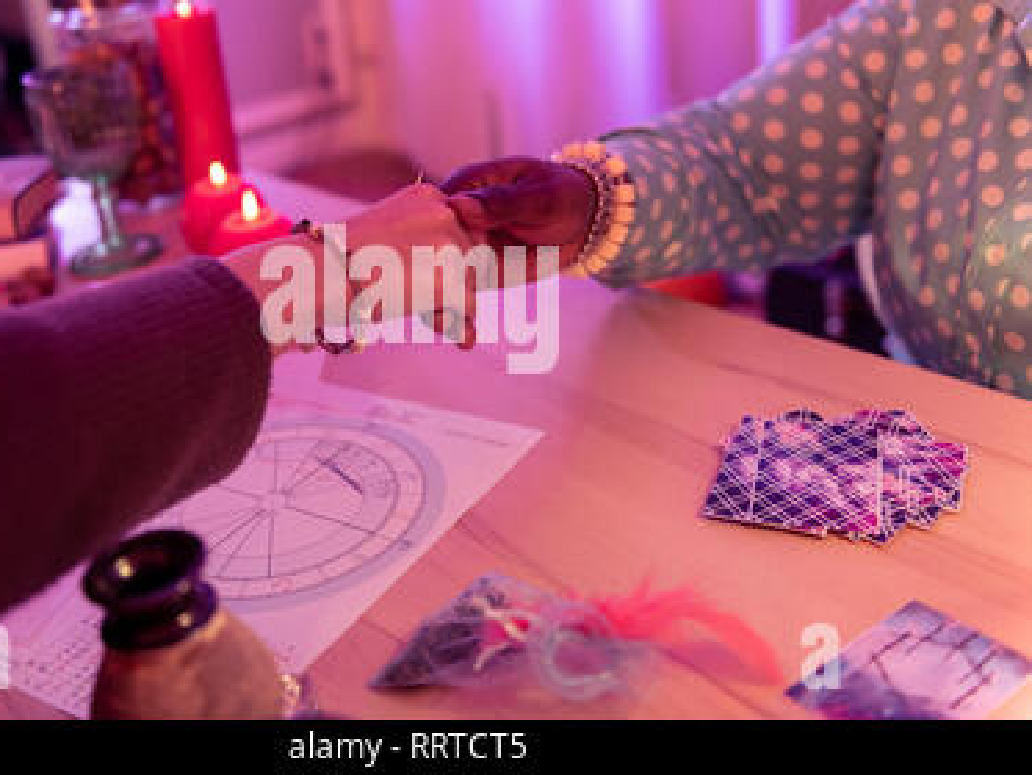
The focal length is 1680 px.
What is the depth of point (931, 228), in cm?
102.6
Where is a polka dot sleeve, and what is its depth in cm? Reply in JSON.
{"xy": [770, 153], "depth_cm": 107.5}
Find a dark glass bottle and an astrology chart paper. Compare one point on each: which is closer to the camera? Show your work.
Dark glass bottle: pixel (175, 640), depth ≈ 68.9 cm
Astrology chart paper: pixel (297, 530), depth ≈ 86.0 cm
Depths: 68.9 < 86.0
Closer: dark glass bottle
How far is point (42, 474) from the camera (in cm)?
74.3
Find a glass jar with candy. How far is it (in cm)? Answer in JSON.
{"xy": [128, 37], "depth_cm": 122.2}
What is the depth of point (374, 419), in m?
0.937
